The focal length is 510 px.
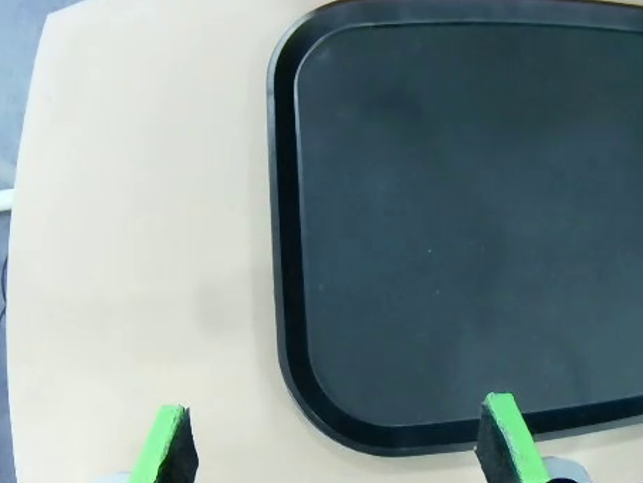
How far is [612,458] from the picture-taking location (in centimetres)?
23.9

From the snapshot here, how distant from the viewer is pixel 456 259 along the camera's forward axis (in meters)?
0.268

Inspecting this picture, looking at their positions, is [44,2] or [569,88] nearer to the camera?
[569,88]

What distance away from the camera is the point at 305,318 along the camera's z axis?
10.51 inches

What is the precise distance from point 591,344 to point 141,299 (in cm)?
25.4

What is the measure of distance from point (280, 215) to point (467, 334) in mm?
117

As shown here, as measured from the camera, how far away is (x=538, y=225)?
0.268m

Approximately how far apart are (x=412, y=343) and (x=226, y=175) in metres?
0.141

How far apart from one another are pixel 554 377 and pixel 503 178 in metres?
0.114

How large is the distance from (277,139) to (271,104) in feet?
0.072

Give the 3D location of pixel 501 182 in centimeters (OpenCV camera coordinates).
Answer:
(10.1, -3.4, 27.5)

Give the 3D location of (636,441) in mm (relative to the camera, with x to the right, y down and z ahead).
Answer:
(180, 112, 239)

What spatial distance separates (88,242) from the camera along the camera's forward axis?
0.291 m

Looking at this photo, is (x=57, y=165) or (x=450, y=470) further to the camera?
(x=57, y=165)

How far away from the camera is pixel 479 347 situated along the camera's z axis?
0.257 meters

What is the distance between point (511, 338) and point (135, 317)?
20.9 cm

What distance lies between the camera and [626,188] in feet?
0.882

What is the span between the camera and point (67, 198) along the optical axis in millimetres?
299

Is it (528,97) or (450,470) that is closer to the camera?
(450,470)

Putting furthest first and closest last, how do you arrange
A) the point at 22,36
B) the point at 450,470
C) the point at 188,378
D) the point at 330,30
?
the point at 22,36, the point at 330,30, the point at 188,378, the point at 450,470

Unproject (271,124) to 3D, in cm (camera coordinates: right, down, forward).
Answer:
(-2.8, -6.5, 28.1)

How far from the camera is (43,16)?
4.771ft

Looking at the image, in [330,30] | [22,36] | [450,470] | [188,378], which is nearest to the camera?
[450,470]
